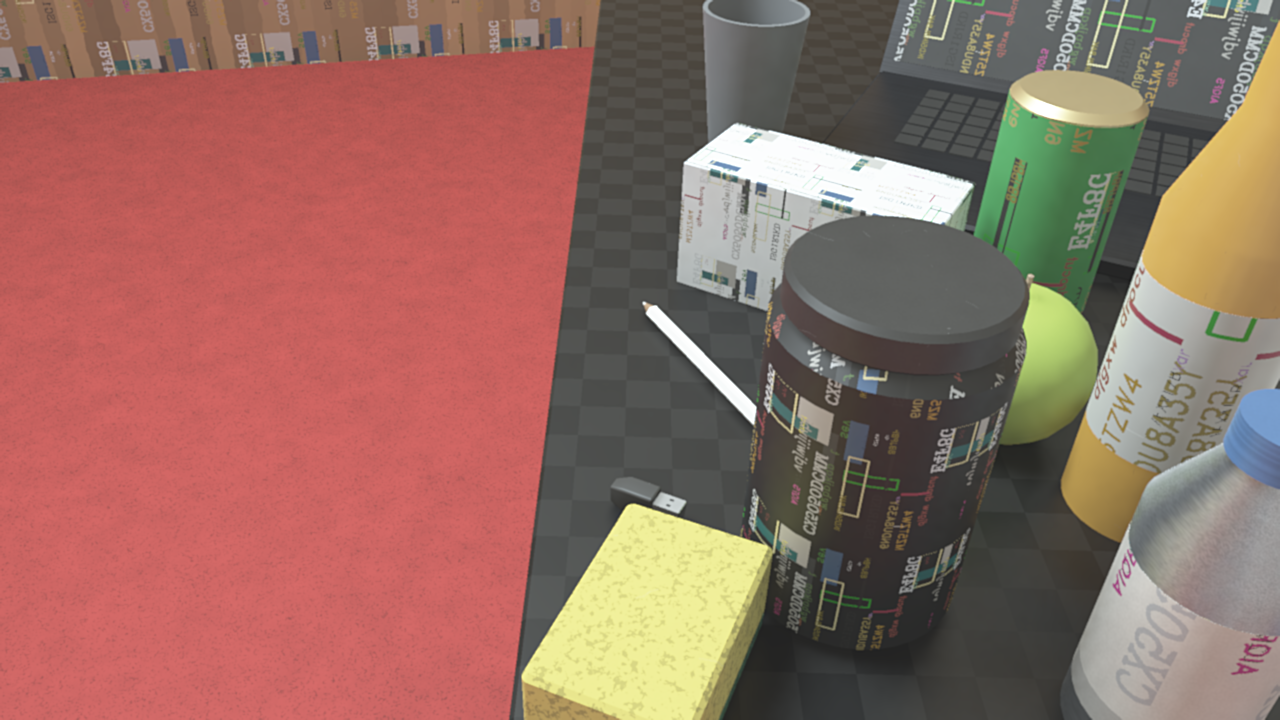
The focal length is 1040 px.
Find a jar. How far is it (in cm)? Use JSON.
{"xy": [879, 422], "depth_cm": 31.9}
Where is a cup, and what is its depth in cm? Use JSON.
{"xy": [751, 61], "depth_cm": 67.0}
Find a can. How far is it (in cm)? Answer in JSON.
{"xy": [1060, 175], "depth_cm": 51.0}
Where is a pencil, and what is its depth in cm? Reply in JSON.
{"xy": [702, 363], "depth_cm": 51.9}
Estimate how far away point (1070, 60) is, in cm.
79.6
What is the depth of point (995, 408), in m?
0.326
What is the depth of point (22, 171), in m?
2.607
